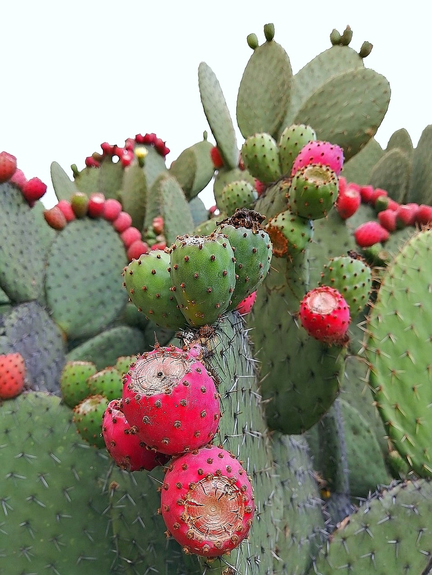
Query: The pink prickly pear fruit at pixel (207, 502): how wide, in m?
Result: roughly 0.052 metres
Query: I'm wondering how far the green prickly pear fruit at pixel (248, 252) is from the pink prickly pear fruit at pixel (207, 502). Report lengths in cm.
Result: roughly 16.6 centimetres
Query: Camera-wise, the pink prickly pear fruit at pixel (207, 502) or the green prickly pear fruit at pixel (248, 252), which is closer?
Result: the pink prickly pear fruit
